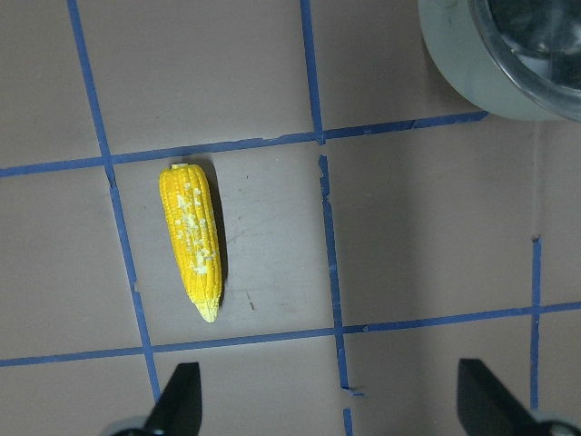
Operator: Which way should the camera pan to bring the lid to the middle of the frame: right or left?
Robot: Right
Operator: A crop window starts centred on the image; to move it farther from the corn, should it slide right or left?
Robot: Right
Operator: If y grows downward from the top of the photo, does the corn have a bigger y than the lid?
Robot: Yes
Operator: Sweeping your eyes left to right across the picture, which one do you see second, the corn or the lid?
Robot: The lid
